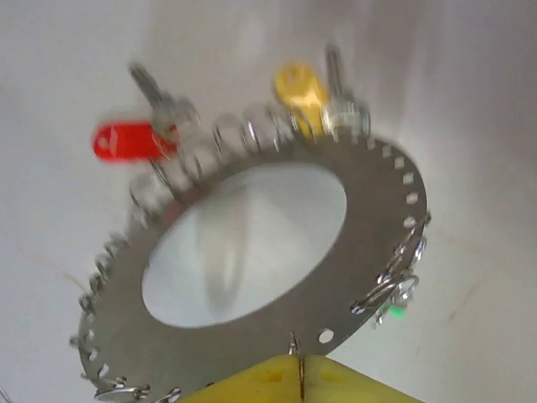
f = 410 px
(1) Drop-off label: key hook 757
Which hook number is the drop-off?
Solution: Hook 757
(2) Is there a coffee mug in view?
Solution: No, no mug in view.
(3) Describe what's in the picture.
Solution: A flat grey metal ring with small wire rings around its edge holds keys with colored tags over a pale surface, with yellow gripper fingers at the bottom.
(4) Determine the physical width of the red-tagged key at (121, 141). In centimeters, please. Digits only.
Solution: 2
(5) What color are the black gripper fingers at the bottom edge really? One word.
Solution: Yellow
